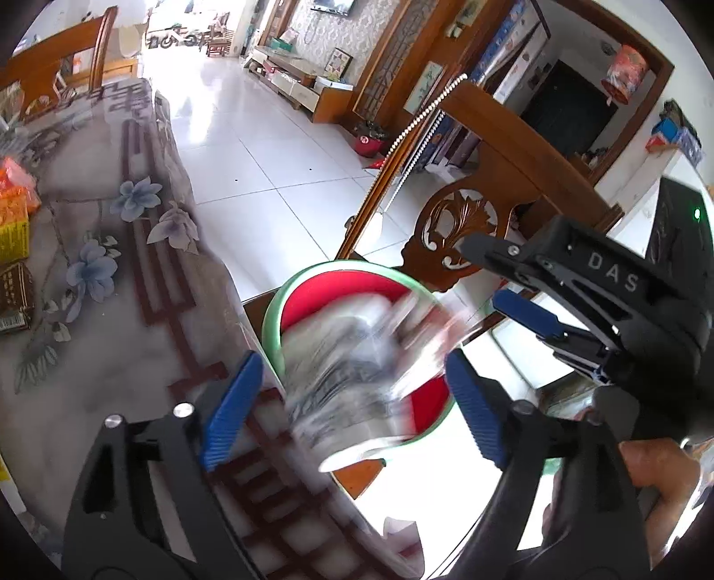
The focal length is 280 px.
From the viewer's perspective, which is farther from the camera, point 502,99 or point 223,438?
point 502,99

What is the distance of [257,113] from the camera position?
1.957 metres

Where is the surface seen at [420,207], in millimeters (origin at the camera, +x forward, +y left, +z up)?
(1918, -473, 527)

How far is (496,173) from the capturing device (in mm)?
414

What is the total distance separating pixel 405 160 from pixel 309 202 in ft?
3.451

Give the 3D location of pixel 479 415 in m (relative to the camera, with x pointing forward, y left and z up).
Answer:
(0.077, -0.042, -0.045)

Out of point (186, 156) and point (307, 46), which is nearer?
point (186, 156)

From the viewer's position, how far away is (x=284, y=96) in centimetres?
237.8

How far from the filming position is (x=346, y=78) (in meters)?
2.145

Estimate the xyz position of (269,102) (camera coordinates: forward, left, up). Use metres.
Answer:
(2.174, 0.833, 1.726)

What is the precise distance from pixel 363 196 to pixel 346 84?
127.9 centimetres

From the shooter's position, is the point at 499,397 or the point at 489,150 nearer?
the point at 499,397

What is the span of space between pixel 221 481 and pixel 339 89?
8.536ft

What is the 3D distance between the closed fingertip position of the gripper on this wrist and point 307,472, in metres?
0.085

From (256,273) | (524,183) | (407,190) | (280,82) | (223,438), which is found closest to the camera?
(223,438)

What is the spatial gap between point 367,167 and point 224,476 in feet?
6.868

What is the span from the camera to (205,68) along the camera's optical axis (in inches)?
95.02

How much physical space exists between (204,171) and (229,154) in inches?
9.95

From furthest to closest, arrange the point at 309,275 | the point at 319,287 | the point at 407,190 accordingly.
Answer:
the point at 407,190 → the point at 319,287 → the point at 309,275

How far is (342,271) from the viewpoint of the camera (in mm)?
352

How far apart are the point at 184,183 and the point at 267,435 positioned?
258 millimetres

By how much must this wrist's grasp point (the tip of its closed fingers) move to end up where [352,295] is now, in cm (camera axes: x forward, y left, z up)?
(26.5, 0.3, 1.3)

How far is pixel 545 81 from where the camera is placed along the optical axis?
2.110m

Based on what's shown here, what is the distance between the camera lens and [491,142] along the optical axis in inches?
15.41

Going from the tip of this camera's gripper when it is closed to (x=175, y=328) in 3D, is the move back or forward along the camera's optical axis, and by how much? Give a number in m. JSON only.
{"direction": "forward", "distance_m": 0.021}

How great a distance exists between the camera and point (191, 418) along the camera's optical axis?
0.066 m

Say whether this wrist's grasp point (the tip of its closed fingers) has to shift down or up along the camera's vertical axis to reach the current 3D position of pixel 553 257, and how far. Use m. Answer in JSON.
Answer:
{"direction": "up", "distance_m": 0.043}
